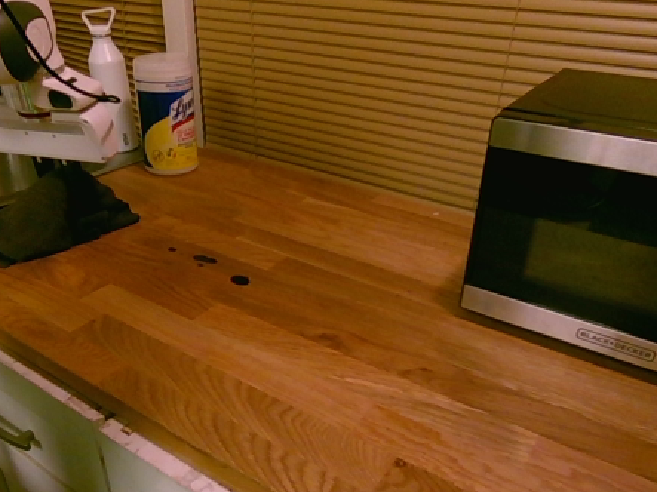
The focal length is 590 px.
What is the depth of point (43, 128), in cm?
80.6
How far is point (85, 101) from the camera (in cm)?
75.5
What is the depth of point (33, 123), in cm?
80.7
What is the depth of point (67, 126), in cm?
79.4
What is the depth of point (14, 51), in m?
0.64
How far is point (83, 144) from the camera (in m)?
0.80
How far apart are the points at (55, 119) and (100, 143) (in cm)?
6.8
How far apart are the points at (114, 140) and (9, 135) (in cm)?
15.5
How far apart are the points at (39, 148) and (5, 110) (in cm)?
6.5
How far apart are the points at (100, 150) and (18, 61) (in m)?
0.17
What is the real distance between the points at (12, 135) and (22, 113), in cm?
5.2
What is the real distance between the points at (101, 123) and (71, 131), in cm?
4.8
